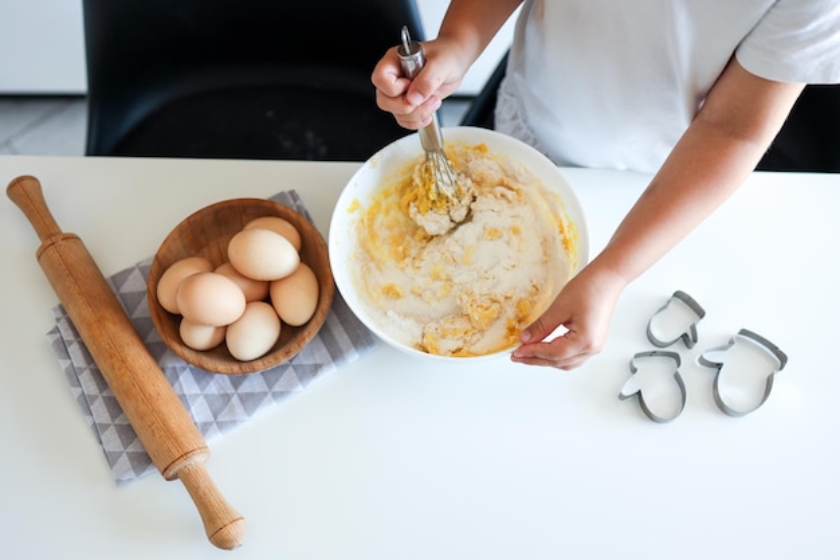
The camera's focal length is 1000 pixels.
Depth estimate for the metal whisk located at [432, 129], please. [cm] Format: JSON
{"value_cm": 85.3}
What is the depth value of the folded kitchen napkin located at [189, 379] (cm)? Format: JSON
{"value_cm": 86.7}
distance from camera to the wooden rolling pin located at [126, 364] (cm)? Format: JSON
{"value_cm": 84.0}
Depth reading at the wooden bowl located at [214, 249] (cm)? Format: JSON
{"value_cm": 91.1}
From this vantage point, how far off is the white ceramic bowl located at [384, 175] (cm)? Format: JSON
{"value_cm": 92.4}
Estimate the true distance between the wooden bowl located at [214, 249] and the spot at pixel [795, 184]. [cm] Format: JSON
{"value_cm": 54.8}
